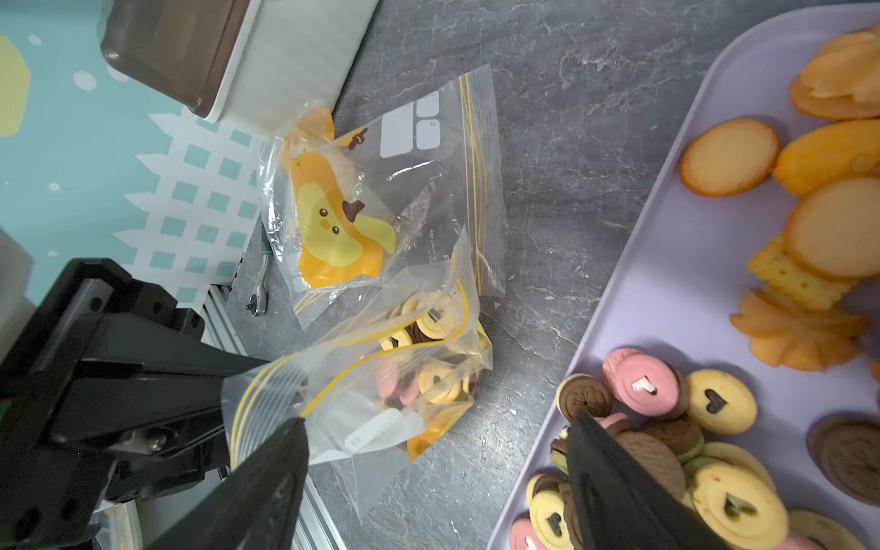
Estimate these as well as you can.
Where would the lilac tray located at <679, 283> land, top or bottom, once the image is given a quarter-turn counterclockwise? Top.
If this photo were cropped to just its left half, would most of the lilac tray located at <679, 283> survive the crop? No.
